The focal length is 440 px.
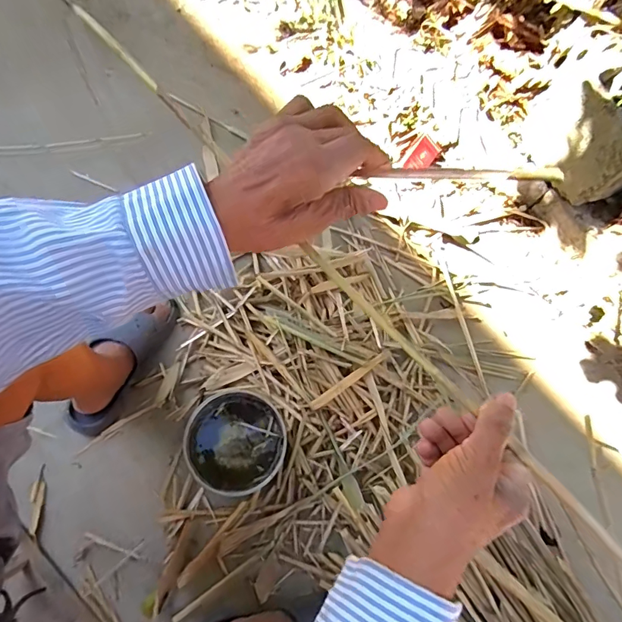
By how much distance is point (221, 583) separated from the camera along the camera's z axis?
70.0 cm

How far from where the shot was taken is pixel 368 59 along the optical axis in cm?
103.1

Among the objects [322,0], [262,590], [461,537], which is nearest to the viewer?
[461,537]

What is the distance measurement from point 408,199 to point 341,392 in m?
0.469

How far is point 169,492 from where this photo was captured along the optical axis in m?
0.741

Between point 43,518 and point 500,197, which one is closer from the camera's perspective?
point 43,518

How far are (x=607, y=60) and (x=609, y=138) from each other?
0.543 ft

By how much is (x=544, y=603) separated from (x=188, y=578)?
533 mm

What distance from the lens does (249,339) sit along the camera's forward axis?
79.2cm

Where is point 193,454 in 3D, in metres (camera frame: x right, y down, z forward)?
(-0.197, 0.240, 0.739)

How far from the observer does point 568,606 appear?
26.63 inches

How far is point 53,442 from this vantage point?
0.747 m

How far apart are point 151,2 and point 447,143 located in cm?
81.8

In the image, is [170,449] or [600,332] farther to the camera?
[600,332]

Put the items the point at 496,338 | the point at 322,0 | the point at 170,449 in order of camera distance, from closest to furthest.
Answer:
1. the point at 170,449
2. the point at 496,338
3. the point at 322,0

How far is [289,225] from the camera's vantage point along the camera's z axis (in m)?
0.305

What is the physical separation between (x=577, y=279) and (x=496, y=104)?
1.340ft

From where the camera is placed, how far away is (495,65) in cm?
94.9

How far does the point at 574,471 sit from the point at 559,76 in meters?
0.760

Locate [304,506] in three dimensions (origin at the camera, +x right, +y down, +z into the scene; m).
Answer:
(-0.011, 0.330, 0.743)

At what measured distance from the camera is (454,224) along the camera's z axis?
37.49 inches

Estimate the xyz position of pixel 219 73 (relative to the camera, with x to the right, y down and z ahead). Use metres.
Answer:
(-0.218, -0.564, 1.044)
